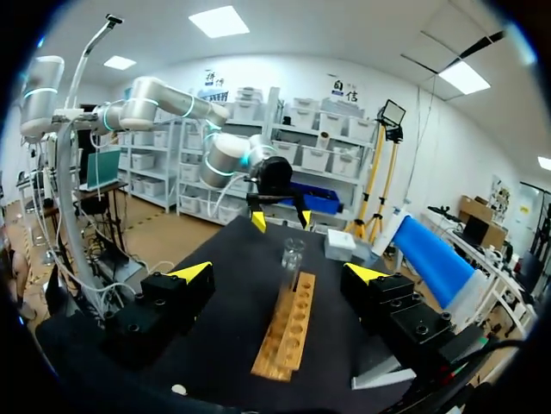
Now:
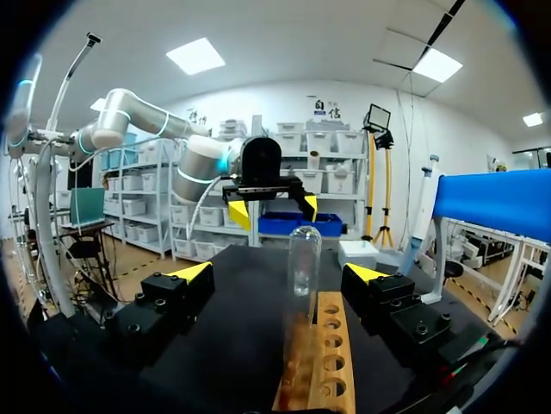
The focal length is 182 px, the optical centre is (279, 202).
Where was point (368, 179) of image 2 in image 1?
[371, 168]
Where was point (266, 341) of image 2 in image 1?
[262, 299]
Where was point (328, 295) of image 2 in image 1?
[306, 275]
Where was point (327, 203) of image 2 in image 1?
[329, 181]
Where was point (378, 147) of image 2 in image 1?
[387, 139]
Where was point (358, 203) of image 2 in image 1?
[357, 188]
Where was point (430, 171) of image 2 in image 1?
[398, 211]
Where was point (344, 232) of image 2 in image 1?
[340, 211]
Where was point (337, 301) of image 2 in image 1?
[310, 280]
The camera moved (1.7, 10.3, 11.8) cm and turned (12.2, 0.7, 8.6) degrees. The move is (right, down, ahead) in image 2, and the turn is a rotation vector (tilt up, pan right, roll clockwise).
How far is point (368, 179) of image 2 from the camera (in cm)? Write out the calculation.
Match in image 1: (371, 168)
Lens distortion: too large to triangulate
Estimated depth ≈ 159.9 cm
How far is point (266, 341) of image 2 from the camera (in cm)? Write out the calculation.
Match in image 1: (262, 299)
Lens distortion: too large to triangulate
Estimated depth ≈ 22.4 cm
